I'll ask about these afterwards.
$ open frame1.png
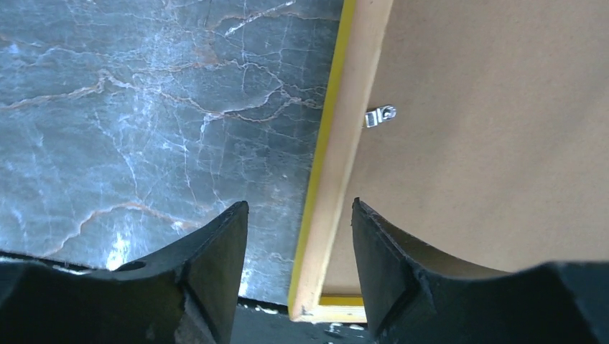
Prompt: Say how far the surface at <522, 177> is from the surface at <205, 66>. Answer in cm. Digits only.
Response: 19.2

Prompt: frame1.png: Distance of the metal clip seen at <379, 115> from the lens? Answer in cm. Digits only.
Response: 15.7

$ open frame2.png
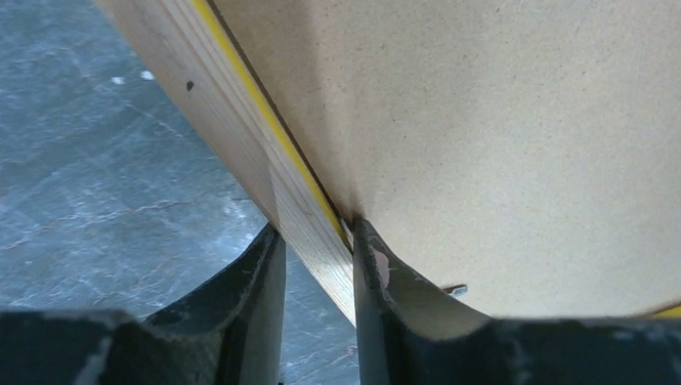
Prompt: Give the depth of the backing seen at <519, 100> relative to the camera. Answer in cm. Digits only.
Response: 13.5

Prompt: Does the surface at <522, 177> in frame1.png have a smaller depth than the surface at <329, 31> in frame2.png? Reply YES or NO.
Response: NO

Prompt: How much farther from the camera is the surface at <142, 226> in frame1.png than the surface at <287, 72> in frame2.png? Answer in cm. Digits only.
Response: 5.8

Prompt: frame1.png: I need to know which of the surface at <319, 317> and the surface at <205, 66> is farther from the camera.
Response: surface at <319, 317>

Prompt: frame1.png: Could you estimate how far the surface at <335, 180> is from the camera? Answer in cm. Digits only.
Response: 15.7

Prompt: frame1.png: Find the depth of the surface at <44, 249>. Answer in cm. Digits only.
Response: 16.9

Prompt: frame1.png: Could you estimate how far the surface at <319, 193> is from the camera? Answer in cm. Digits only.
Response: 16.1

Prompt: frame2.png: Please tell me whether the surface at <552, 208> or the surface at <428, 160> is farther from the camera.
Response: surface at <552, 208>

